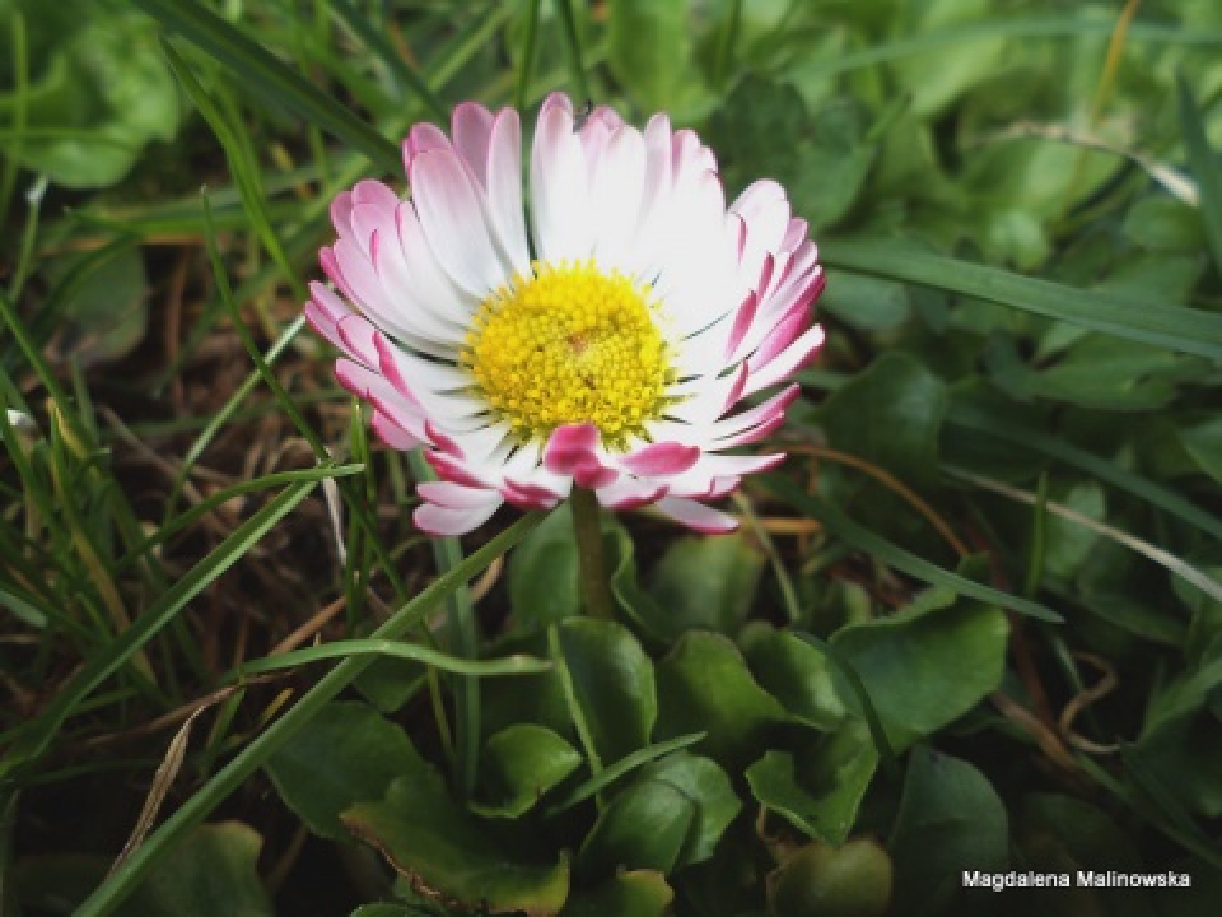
Input: Say the depth of the flower stem @ column 591, row 554.
a) 8.8 cm b) 5.2 cm
Output: a) 8.8 cm
